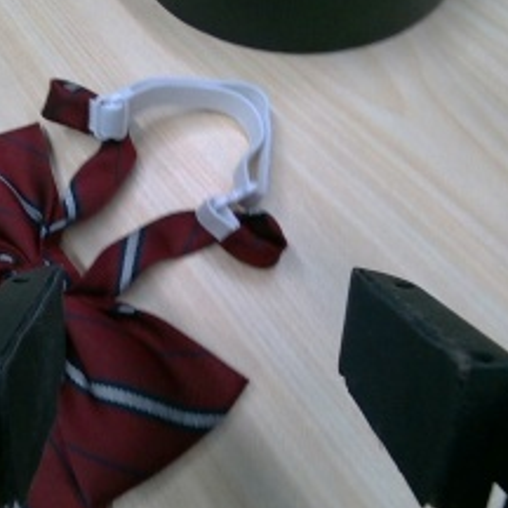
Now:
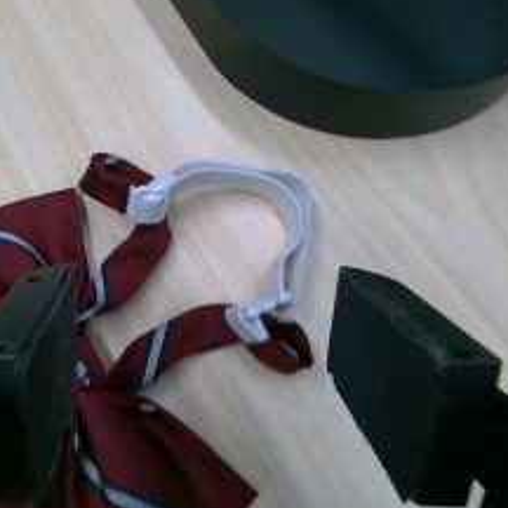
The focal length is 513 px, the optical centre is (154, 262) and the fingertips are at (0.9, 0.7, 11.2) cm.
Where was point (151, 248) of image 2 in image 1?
[117, 164]
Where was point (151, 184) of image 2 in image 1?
[110, 95]
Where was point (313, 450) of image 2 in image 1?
[299, 335]
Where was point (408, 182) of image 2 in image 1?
[360, 87]
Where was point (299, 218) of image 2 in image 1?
[258, 122]
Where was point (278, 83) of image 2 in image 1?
[227, 14]
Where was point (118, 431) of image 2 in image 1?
[99, 329]
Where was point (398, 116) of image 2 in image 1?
[342, 27]
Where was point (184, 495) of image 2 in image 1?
[173, 388]
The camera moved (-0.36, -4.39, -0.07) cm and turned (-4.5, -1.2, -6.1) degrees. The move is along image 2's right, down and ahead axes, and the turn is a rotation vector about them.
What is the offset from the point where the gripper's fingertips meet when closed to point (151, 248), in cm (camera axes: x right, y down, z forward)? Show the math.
In image 1: (117, 164)
Lens distortion: small
With the camera's turn undone = (117, 164) rotated by (4.5, 1.2, 6.1) degrees = (140, 119)
Parallax in y = 119 − 248 = -129 px
Pixels from centre = 119 − 262 = -143 px
Depth = (focal length × move down − pixels from centre × move ahead) / parallax = (513 × (-4.39) − (-143) × (-0.07)) / (-129) = (-2252.07 − 10.01) / (-129) = -2262.08 / (-129) = 17.5 cm
Right of the camera = (x − centre x) × depth / focal length = (151 − 154) × 17.5 / 513 = -0.1 cm
Down from the camera = (y − centre y) × depth / focal length = (248 − 262) × 17.5 / 513 = -0.5 cm
Offset = (right, down, depth) − fingertips = (-0.1, -0.5, 17.5) − (0.9, 0.7, 11.2) = (-1.0, -1.2, 6.3) cm
Between the fingers? no
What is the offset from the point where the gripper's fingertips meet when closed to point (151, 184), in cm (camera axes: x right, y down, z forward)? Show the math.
In image 1: (110, 95)
Lens distortion: small
With the camera's turn undone = (110, 95) rotated by (4.5, 1.2, 6.1) degrees = (140, 46)
Parallax in y = 46 − 184 = -138 px
Pixels from centre = 46 − 262 = -216 px
Depth = (focal length × move down − pixels from centre × move ahead) / parallax = (513 × (-4.39) − (-216) × (-0.07)) / (-138) = (-2252.07 − 15.12) / (-138) = -2267.19 / (-138) = 16.4 cm
Right of the camera = (x − centre x) × depth / focal length = (151 − 154) × 16.4 / 513 = -0.1 cm
Down from the camera = (y − centre y) × depth / focal length = (184 − 262) × 16.4 / 513 = -2.5 cm
Offset = (right, down, depth) − fingertips = (-0.1, -2.5, 16.4) − (0.9, 0.7, 11.2) = (-1.0, -3.2, 5.2) cm
Between the fingers? no
